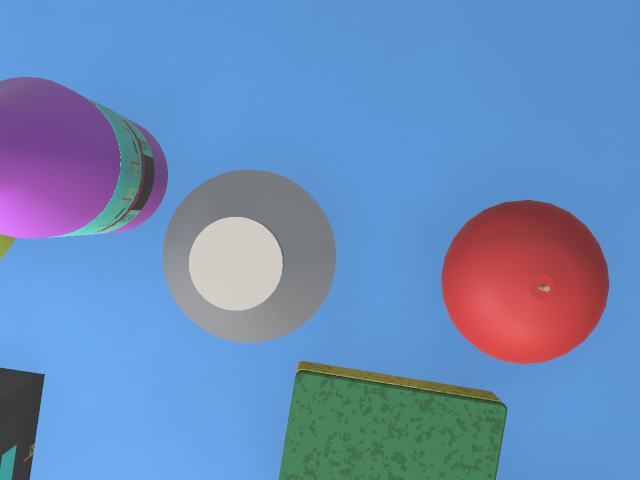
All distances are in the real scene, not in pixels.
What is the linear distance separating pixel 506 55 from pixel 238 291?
0.248m

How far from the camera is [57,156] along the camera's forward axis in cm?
32.0

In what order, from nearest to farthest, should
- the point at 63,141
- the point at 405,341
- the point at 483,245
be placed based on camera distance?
the point at 63,141 < the point at 483,245 < the point at 405,341

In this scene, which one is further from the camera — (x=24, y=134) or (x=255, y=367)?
(x=255, y=367)

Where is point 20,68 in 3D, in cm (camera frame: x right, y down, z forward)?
(-15.5, -8.9, 48.5)

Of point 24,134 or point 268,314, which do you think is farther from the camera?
point 268,314

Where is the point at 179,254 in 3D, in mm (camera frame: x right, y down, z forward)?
(-51, 5, 340)

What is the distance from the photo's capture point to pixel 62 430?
0.490 meters

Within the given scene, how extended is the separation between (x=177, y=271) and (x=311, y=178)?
0.515 ft

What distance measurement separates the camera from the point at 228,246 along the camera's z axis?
0.983ft

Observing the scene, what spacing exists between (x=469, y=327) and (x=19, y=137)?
0.748ft

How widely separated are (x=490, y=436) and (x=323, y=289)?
15.1cm

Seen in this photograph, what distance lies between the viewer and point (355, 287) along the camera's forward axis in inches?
19.21

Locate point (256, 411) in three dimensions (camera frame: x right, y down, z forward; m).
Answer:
(-0.033, 0.089, 0.489)

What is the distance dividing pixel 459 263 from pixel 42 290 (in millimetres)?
216

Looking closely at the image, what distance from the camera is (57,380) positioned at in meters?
0.489

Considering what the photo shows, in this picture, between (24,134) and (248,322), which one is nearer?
(24,134)

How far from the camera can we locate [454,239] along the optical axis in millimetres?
450

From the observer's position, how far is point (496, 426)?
17.87 inches

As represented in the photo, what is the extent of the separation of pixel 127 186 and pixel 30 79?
0.065m

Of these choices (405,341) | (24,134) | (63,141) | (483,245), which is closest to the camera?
(24,134)

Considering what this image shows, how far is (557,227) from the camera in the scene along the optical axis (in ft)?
1.392

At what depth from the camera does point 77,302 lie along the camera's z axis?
0.488 meters
